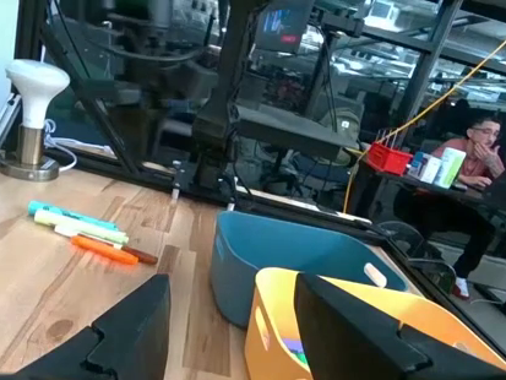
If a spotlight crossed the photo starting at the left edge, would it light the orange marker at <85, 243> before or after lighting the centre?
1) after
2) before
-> 2
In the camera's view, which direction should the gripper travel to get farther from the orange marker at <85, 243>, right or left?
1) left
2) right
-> 2
